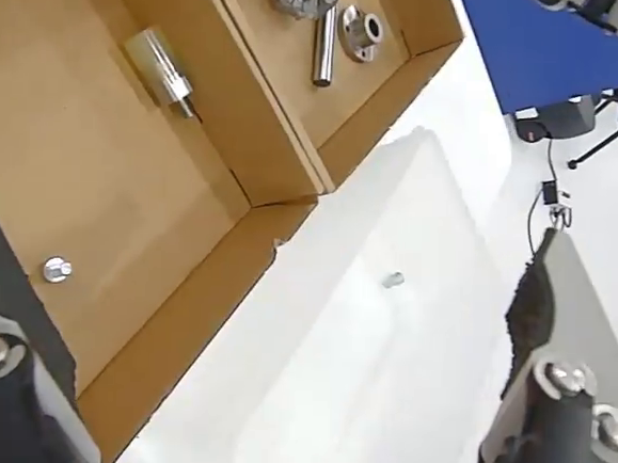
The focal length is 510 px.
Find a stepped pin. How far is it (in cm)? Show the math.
Position in the image: (163, 70)
Edges: (137, 33), (186, 118)
Apparent size = sqrt((186 - 137)**2 + (118 - 33)**2) = 98 px
Real size ~ 6.0 cm
Depth = focal length * real size / apparent size = 510 * 6.0 / 98 = 31.2 cm
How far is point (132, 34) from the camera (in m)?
0.32
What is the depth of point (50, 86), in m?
0.28
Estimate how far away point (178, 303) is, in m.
0.31
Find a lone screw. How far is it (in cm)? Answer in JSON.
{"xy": [394, 281], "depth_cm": 50.3}
